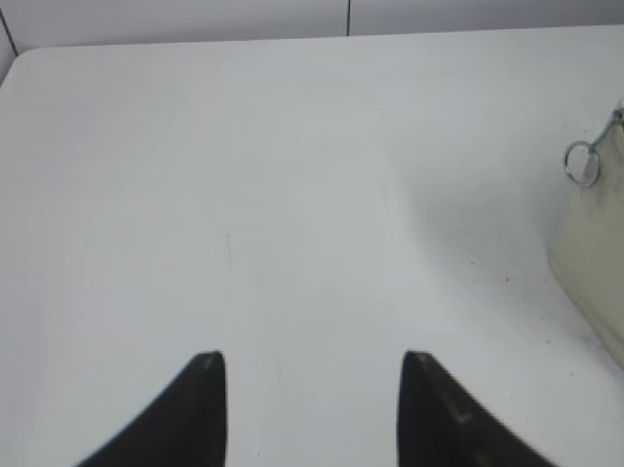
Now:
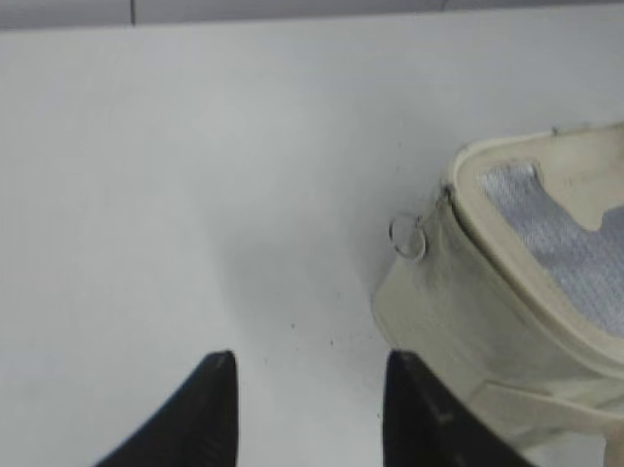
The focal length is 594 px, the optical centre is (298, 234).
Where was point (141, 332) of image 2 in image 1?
[339, 249]
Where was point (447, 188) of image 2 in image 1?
[619, 111]
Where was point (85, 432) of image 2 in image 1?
[294, 310]
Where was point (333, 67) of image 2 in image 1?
[522, 67]
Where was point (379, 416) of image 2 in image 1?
[547, 338]
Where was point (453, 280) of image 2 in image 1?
[622, 190]
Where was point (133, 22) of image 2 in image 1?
[348, 34]
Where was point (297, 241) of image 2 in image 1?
[477, 198]
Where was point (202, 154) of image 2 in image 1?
[397, 130]
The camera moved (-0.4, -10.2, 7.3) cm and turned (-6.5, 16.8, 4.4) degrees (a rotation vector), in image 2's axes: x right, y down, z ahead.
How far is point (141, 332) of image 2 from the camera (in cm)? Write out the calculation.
Match in image 1: (339, 249)
Lens distortion: small
Corrected for the turn = (339, 249) rotated by (6.5, -16.8, -4.4) degrees = (161, 184)
Disparity in y = 184 - 332 = -148 px
Pixels from centre = 184 - 234 = -50 px
Depth = (focal length * move down - pixels from centre * move ahead) / disparity = (594 * (-10.2) - (-50) * 7.3) / (-148) = (-6058.8 - (-365)) / (-148) = -5693.8 / (-148) = 38.5 cm
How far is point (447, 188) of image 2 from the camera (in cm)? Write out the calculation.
Match in image 1: (619, 111)
Lens distortion: small
Corrected for the turn = (619, 111) rotated by (6.5, -16.8, -4.4) degrees = (414, 38)
Disparity in y = 38 - 188 = -150 px
Pixels from centre = 38 - 234 = -196 px
Depth = (focal length * move down - pixels from centre * move ahead) / disparity = (594 * (-10.2) - (-196) * 7.3) / (-150) = (-6058.8 - (-1430.8)) / (-150) = -4628 / (-150) = 30.9 cm
